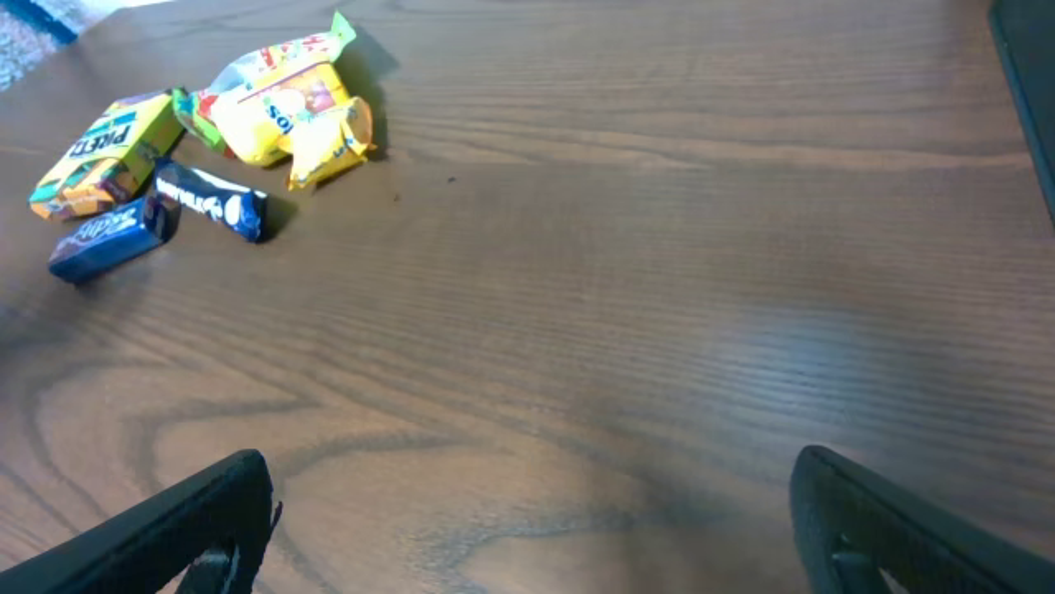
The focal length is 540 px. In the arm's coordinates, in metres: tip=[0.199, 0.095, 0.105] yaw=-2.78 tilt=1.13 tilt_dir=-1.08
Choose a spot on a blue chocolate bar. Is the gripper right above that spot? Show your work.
Blue chocolate bar: at (122, 233)
Spot straight below the gripper: below the picture
Gap right in the picture ≈ -0.321 m
Gap up in the picture ≈ 0.237 m
Picture right, in the arm's axes = (cos(yaw), sin(yaw)) = (cos(-2.78), sin(-2.78)) = (-0.935, -0.354)
Picture up, in the arm's axes = (-sin(yaw), cos(yaw)) = (0.354, -0.935)
Move = gap right × picture right + gap up × picture up = -0.321 × (-0.935, -0.354) + 0.237 × (0.354, -0.935) = (0.384, -0.108) m
Target = tip + move = (0.199, 0.095) + (0.384, -0.108) = (0.583, -0.013) m
Length of the move = √(0.384² + (-0.108)²) = 0.399 m
Lined up (within 0.02 m)? 0.399 ≥ 0.02, so no
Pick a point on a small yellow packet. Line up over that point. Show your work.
Small yellow packet: at (332, 139)
Spot straight below the gripper: below the picture
Gap right in the picture ≈ -0.159 m
Gap up in the picture ≈ 0.277 m
Picture right, in the arm's axes = (cos(yaw), sin(yaw)) = (cos(-2.78), sin(-2.78)) = (-0.935, -0.354)
Picture up, in the arm's axes = (-sin(yaw), cos(yaw)) = (0.354, -0.935)
Move = gap right × picture right + gap up × picture up = -0.159 × (-0.935, -0.354) + 0.277 × (0.354, -0.935) = (0.247, -0.203) m
Target = tip + move = (0.199, 0.095) + (0.247, -0.203) = (0.446, -0.108) m
Length of the move = √(0.247² + (-0.203)²) = 0.320 m
Already lined up (within 0.02 m)? 0.320 ≥ 0.02, so no
